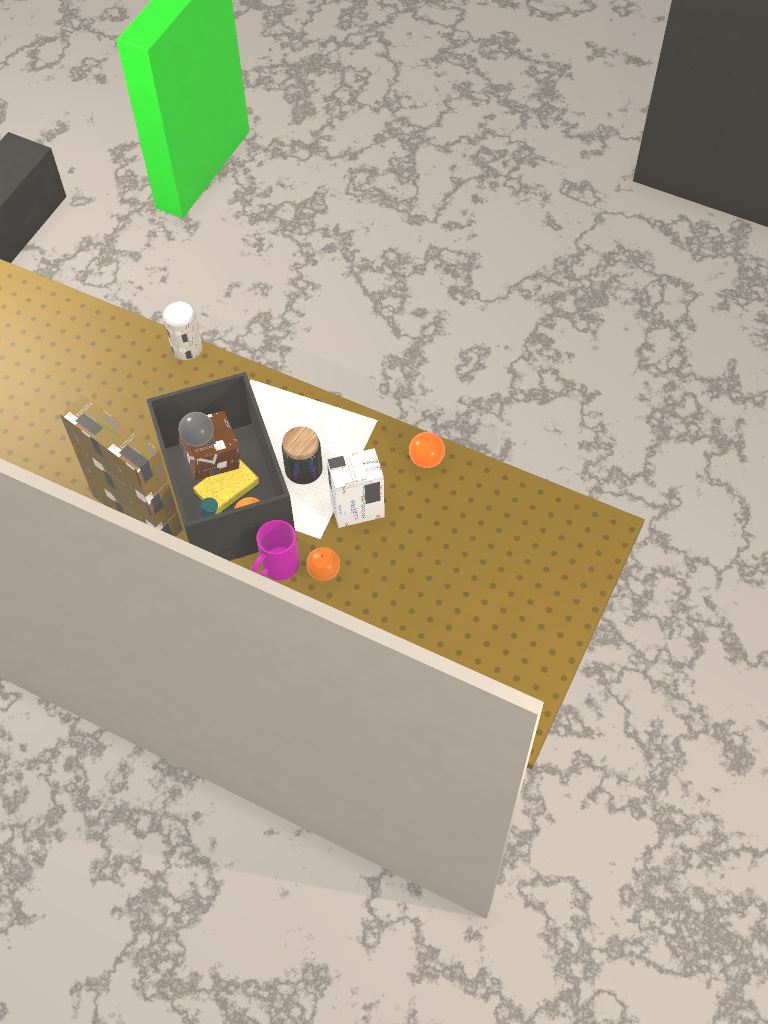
[request] Estimate the real-world distance between the can at (x=182, y=330) and the spot at pixel (x=216, y=474). (Unit: feet) Roughly is fine. Just the number.
[reply] 1
[request] Of the spot at pixel (x=387, y=5) and the cylinder at (x=208, y=507), which lies nearer to the camera?
[reply] cylinder at (x=208, y=507)
[request] Is the sponge at (x=227, y=487) less than 10 ft out from the lens? True or false?
[reply] True.
[request] Where along the depth axis is the box at (x=121, y=466), counting from the camera in feet? Roughly is fine. Just the number.
[reply] 7
[request] Which object, the can at (x=182, y=330) or the spot at pixel (x=146, y=455), has more distance to the camera?
[reply] can at (x=182, y=330)
[request] From the camera, how far is the spot at pixel (x=583, y=922) in feet? Roughly is fine. Just the number.
[reply] 9
[request] depth from camera for the spot at pixel (x=381, y=1003)
(Unit: feet) Roughly is fine. Just the number.
[reply] 9
